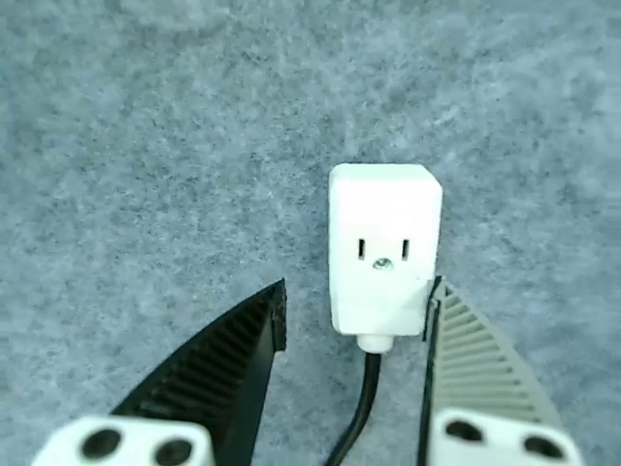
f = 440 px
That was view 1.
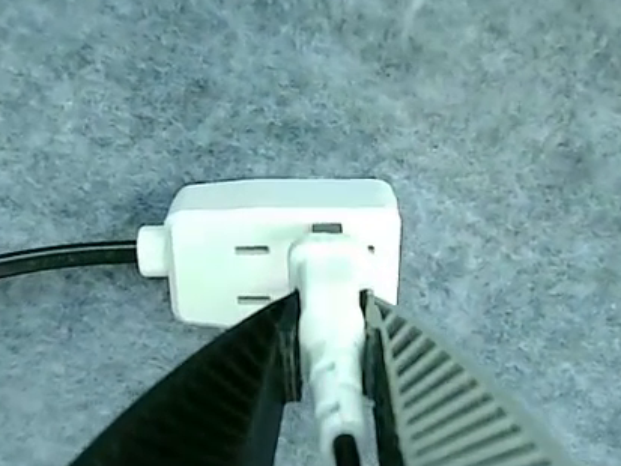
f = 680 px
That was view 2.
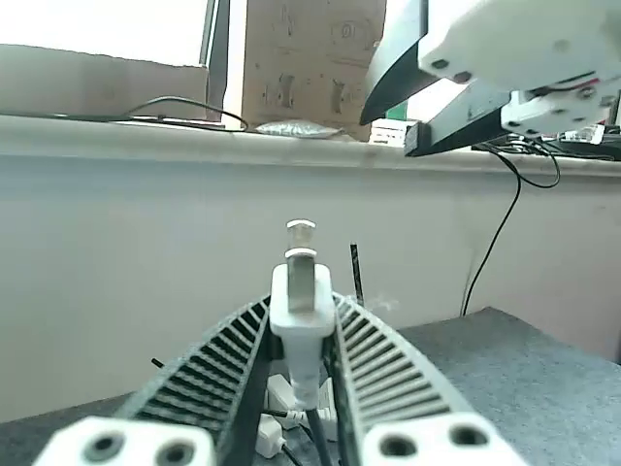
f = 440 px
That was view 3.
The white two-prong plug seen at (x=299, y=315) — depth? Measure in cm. 11.4 cm
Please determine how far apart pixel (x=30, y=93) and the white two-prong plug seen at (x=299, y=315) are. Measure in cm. 39.0 cm
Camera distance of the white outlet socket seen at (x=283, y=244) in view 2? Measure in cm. 14.0 cm
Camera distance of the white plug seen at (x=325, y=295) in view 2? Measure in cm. 12.5 cm
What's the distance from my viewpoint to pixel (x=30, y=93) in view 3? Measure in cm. 38.4 cm
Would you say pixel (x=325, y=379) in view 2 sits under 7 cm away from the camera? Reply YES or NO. NO
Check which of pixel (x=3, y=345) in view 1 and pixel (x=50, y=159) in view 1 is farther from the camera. pixel (x=3, y=345) in view 1
